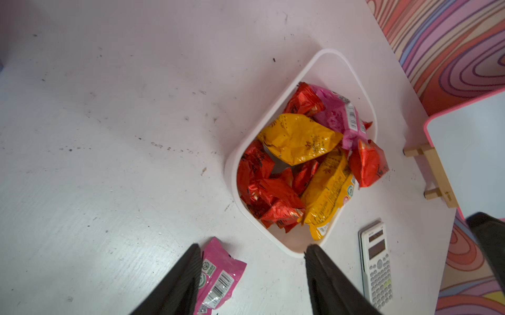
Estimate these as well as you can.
Q: What three-part shift, in the hand's frame, reaches the pink bag near (223, 269)? Answer in a sentence.
A: For the tool tip to get to the pink bag near (223, 269), move it 33 mm to the left, 112 mm down and 62 mm forward.
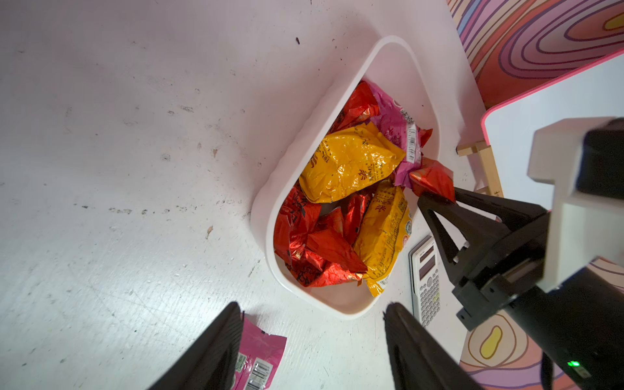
Q: What three-part shift, in the hand's frame, reaches the red sachet near (432, 179)? Answer in a sentence.
A: For the tool tip to get to the red sachet near (432, 179), move it 117 mm to the right, 2 mm up and 133 mm forward.
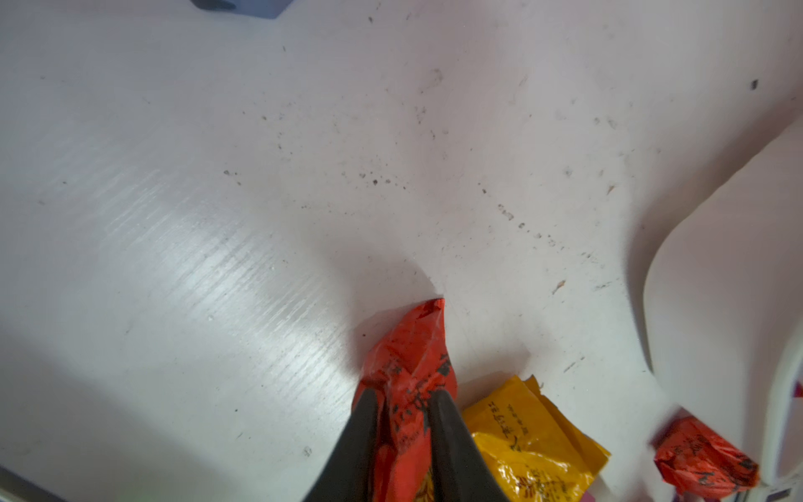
Q: What three-part shift, in the hand's frame, reaches the red sachet near (701, 464)? Answer in a sentence.
A: For the tool tip to get to the red sachet near (701, 464), move it 219 mm to the right, 138 mm down and 53 mm forward.
